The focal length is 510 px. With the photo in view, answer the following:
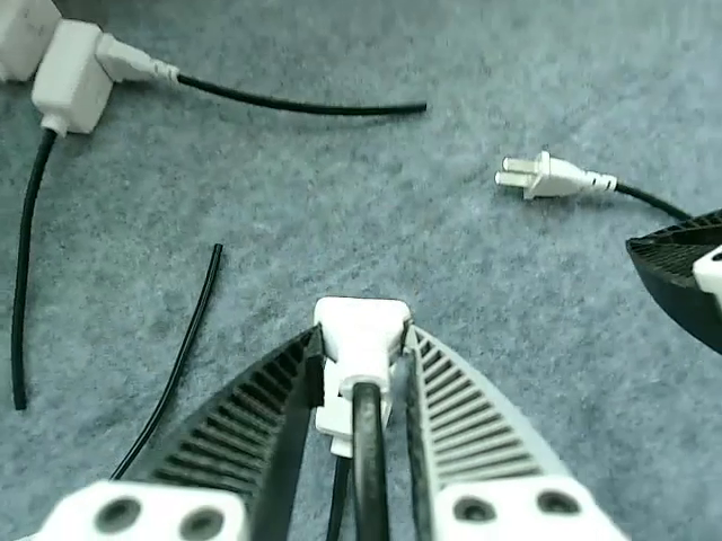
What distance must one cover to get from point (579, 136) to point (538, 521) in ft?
0.748

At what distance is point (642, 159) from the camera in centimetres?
25.1

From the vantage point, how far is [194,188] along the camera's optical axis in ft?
0.820

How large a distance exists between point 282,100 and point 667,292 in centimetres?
18.7

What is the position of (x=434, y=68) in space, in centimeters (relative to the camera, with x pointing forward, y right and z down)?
(27.2, 4.0, -10.8)

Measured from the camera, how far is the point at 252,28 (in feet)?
0.930

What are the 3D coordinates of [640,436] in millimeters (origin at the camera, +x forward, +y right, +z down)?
(210, 115, 68)

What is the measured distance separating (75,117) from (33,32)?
0.064 meters

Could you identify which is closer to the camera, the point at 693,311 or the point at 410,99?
the point at 693,311

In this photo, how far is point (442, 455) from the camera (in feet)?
0.290

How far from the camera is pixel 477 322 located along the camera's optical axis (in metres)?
0.226

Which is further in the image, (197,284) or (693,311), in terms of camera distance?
(197,284)

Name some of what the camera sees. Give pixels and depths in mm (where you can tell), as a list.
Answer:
- loose white two-prong plug (553, 177): 229 mm
- white outlet socket (362, 351)

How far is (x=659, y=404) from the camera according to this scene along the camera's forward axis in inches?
8.40

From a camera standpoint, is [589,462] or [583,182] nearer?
[589,462]

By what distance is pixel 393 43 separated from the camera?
278 millimetres

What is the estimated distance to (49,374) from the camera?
0.729 ft

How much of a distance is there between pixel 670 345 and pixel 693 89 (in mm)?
139
